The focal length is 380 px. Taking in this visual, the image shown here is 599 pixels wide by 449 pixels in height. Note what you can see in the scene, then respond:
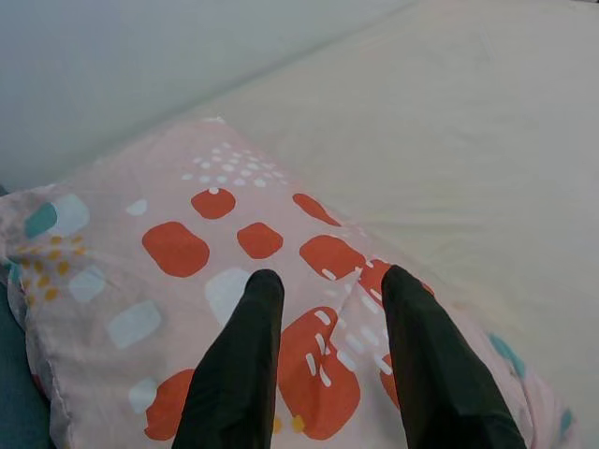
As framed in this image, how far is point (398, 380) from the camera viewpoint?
0.292 ft

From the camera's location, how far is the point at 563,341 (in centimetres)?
39.0

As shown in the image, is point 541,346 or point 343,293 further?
point 541,346

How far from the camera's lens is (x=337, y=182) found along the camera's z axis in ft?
1.965

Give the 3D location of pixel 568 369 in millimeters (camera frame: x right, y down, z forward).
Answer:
(263, 144, 372)

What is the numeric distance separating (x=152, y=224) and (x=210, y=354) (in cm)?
32.0

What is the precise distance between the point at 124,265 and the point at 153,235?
0.120ft

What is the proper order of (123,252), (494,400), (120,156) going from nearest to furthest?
(494,400), (123,252), (120,156)

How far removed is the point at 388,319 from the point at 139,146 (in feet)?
1.490

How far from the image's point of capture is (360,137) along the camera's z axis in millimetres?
669

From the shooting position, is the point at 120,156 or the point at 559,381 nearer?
the point at 559,381

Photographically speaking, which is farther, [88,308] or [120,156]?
[120,156]

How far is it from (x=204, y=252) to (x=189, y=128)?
24.9 cm

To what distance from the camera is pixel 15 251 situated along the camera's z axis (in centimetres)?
39.2

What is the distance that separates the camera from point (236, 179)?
41.7 cm

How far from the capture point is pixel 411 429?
0.077 m

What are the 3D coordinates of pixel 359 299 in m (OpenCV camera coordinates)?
(0.046, 0.060, 0.300)

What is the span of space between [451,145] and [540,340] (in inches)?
13.17

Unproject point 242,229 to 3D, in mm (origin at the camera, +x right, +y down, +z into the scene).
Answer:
(-55, 6, 355)

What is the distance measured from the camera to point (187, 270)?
0.321 metres

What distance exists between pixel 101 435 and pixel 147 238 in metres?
0.162

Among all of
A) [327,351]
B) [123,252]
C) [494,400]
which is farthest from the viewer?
[123,252]

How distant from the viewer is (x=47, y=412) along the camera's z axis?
334 millimetres
